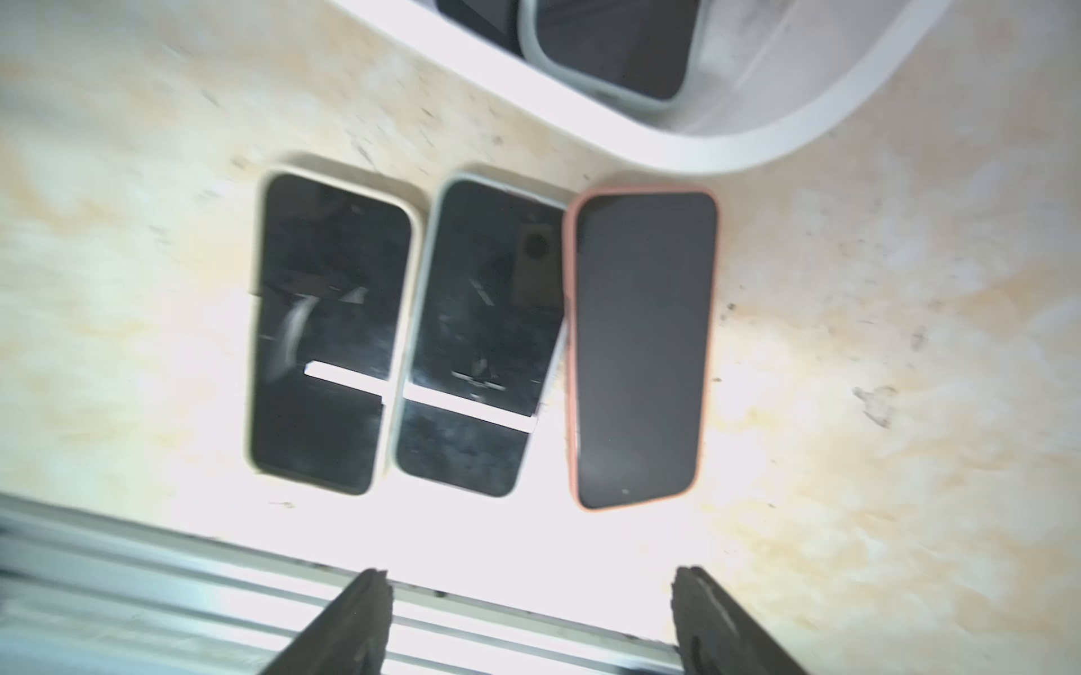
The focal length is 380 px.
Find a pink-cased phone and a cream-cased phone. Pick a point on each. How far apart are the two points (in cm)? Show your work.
Pink-cased phone: at (643, 344), depth ≈ 19.1 cm
Cream-cased phone: at (333, 333), depth ≈ 18.8 cm
Gap across the image ≈ 15.5 cm
Depth gap = 19.1 − 18.8 = 0.3 cm
Distance = √(gap across the image² + depth gap²) = √(15.5² + 0.3²) = 15.5 cm
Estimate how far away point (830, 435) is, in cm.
21.0
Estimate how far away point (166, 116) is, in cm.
17.3
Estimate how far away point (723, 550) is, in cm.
23.1
